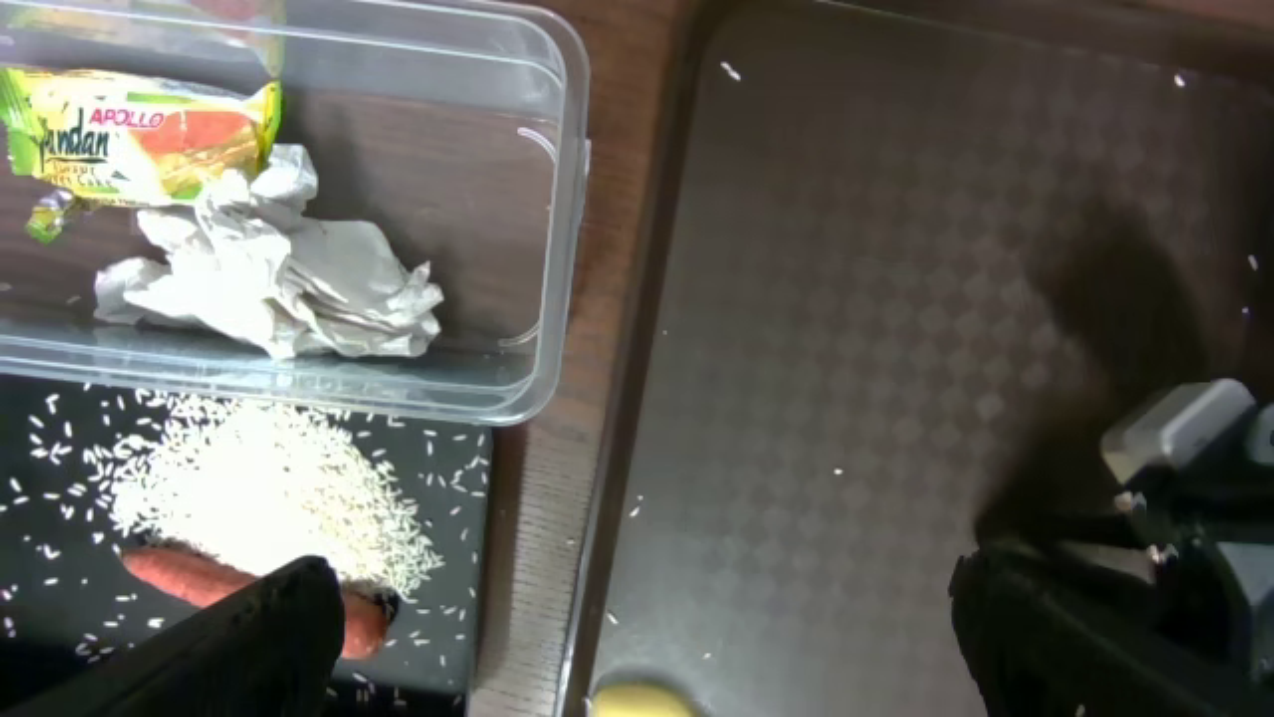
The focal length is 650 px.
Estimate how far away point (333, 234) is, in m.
0.28
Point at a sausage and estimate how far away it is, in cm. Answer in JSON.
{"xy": [174, 570], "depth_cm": 31.0}
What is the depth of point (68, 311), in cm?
30.4
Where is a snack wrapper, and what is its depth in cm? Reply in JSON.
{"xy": [126, 138], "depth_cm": 27.7}
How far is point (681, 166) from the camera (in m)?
0.30
